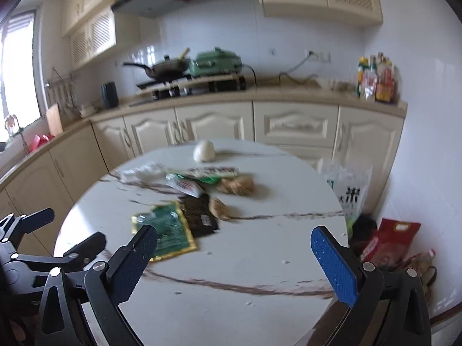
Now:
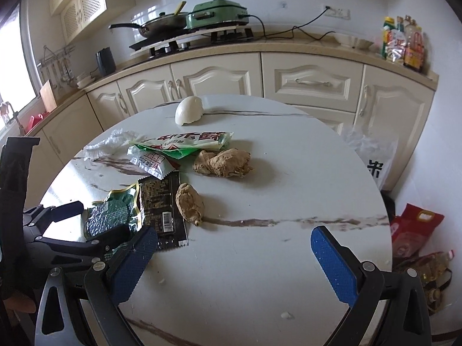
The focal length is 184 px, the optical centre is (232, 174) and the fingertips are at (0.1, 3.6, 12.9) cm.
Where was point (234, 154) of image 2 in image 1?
[245, 180]
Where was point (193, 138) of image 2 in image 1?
[214, 170]
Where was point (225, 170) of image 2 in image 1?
[241, 189]
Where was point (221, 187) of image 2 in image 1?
[237, 200]
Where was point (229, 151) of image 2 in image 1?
[241, 178]
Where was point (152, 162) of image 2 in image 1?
[186, 185]
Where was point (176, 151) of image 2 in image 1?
[207, 178]
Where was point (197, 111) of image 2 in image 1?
[211, 152]
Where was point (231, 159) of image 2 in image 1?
[243, 183]
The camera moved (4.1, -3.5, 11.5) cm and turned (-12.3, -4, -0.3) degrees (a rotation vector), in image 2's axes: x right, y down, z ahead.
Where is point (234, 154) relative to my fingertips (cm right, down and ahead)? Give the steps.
Match in image 1: (245, 180)
Lens distortion: small
With the camera's turn undone = (245, 180) rotated by (12.3, 4, 0.3) degrees = (258, 140)
Shift in x = 258 − 234 = 24 px
Pixels from centre = 258 − 232 = 26 px
Depth = (focal length × move right − pixels from centre × move ahead) ÷ shift = (184 × 4.1 − 26 × 11.5) ÷ 24 = (754.4 − 299) ÷ 24 = 455.4 ÷ 24 = 19.0 cm
Right of the camera = (x − centre x) × depth ÷ focal length = (234 − 232) × 19.0 ÷ 184 = 0.2 cm
Down from the camera = (y − centre y) × depth ÷ focal length = (154 − 174) × 19.0 ÷ 184 = -2.1 cm
From the fingertips = (right, down, depth) − fingertips = (0.2, -2.1, 19.0) − (0.1, 3.6, 12.9) = (0.1, -5.7, 6.1) cm
Would closing now pinch that exact spot? no
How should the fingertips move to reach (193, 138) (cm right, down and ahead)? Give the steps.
Match in image 1: (214, 170)
Lens distortion: small
With the camera's turn undone = (214, 170) rotated by (12.3, 4, 0.3) degrees = (227, 130)
Shift in x = 227 − 193 = 34 px
Pixels from centre = 227 − 232 = -5 px
Depth = (focal length × move right − pixels from centre × move ahead) ÷ shift = (184 × 4.1 − (-5) × 11.5) ÷ 34 = (754.4 − (-57.5)) ÷ 34 = 811.9 ÷ 34 = 23.9 cm
Right of the camera ≈ -5.3 cm
Down from the camera ≈ -4.8 cm
From the fingertips = (right, down, depth) − fingertips = (-5.3, -4.8, 23.9) − (0.1, 3.6, 12.9) = (-5.4, -8.4, 11.0) cm
Would closing now pinch that exact spot? no
